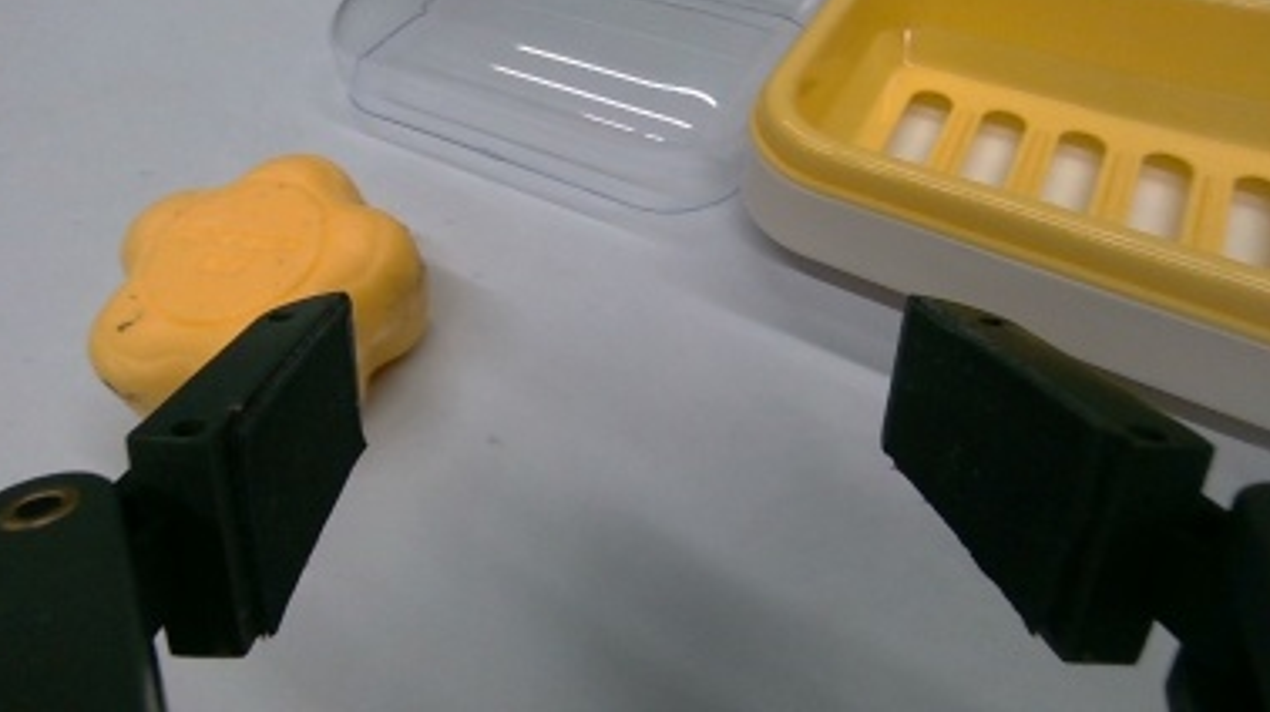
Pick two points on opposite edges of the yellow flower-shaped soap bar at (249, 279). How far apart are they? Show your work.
Physical span ≈ 5.7 cm
Endpoints: (111, 297), (418, 259)
Span in pixels = √((418 - 111)² + (297 - 259)²) = 309 px
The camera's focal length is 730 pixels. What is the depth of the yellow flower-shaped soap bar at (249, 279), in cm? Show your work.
Distance from the camera = focal length · physical span / span in pixels = 730 · 5.7 / 309 = 13.5 cm
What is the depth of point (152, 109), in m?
0.230
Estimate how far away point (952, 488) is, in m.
0.084
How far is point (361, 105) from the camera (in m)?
0.221
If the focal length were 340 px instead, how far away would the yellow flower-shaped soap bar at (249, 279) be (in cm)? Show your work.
Distance from the camera = focal length · physical span / span in pixels = 340 · 5.7 / 309 = 6.3 cm
